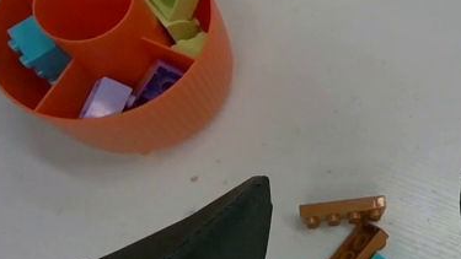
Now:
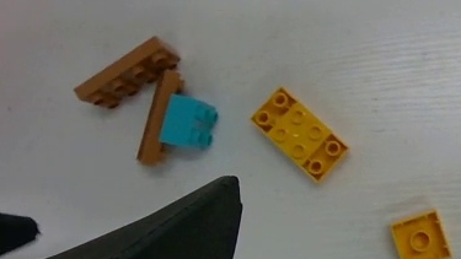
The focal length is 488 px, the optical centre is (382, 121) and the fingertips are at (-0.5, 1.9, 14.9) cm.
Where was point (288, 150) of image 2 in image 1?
out of view
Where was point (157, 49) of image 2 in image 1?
[379, 207]
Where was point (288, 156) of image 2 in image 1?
out of view
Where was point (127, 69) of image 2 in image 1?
[348, 211]
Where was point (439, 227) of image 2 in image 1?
out of view
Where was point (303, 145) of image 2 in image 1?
out of view
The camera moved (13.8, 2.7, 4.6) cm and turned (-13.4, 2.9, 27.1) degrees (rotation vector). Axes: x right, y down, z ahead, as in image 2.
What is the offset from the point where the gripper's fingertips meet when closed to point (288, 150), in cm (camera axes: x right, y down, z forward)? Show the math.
In image 1: out of view, so can't triangulate
Depth ≈ 31.7 cm
Right of the camera = (x - centre x) · depth / focal length = (288 - 382) · 31.7 / 488 = -6.1 cm
Down from the camera = (y - centre y) · depth / focal length = (150 - 121) · 31.7 / 488 = 1.9 cm
Offset = (right, down, depth) - fingertips = (-6.1, 1.9, 31.7) - (-0.5, 1.9, 14.9) = (-5.6, 0.0, 16.8) cm
Is that point where the fingertips would close? no
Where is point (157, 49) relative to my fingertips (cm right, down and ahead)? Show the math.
In image 1: (379, 207)
Lens distortion: small
Corrected for the turn = (379, 207) rotated by (13.4, -2.9, -27.1) degrees = (368, 94)
Parallax in x = 368 - 157 = 211 px
Pixels from centre = 368 - 382 = -14 px
Depth = (focal length · move right - pixels from centre · move ahead) / parallax = (488 · 13.8 - (-14) · 4.6) / 211 = (6734.4 - (-64.4)) / 211 = 6798.8 / 211 = 32.2 cm
Right of the camera = (x - centre x) · depth / focal length = (157 - 382) · 32.2 / 488 = -14.8 cm
Down from the camera = (y - centre y) · depth / focal length = (49 - 121) · 32.2 / 488 = -4.8 cm
Offset = (right, down, depth) - fingertips = (-14.8, -4.8, 32.2) - (-0.5, 1.9, 14.9) = (-14.3, -6.7, 17.3) cm
Is that point where the fingertips would close? no
